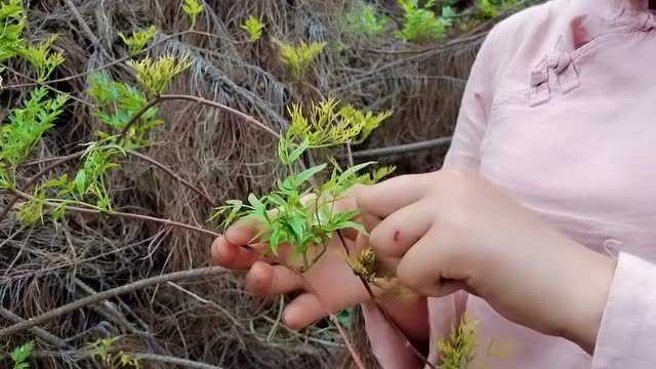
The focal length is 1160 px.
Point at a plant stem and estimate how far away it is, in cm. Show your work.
Pixel: (124, 216)
Edges: (13, 192), (220, 235)
Apparent size = √((220 − 13)² + (235 − 192)²) = 211 px
Real size ≈ 12.4 cm
Depth = focal length × real size ÷ apparent size = 1160 × 12.4 ÷ 211 = 68.2 cm
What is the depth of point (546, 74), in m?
0.73
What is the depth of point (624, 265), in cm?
55.1
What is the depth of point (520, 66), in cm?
75.0
